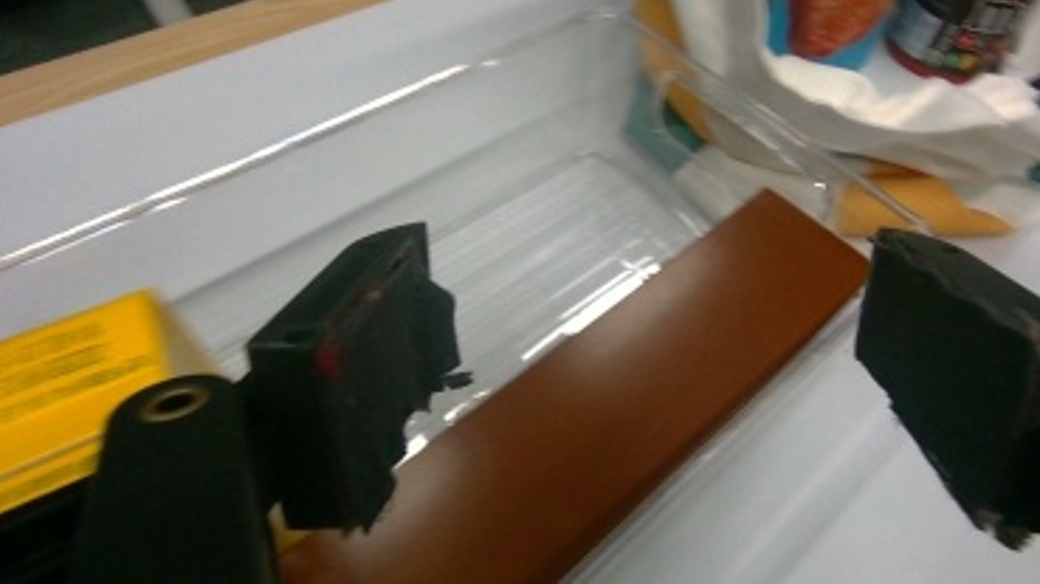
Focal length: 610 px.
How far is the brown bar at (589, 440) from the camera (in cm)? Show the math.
Actual size ≈ 4.5 cm
Edge pixels: (534, 367), (637, 504)
Apparent size = √((637 − 534)² + (504 − 367)²) = 171 px
Distance = focal length × actual size / apparent size = 610 × 4.5 / 171 = 16.1 cm
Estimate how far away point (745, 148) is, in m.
0.270
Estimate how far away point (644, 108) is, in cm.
30.8
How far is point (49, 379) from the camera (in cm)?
10.4
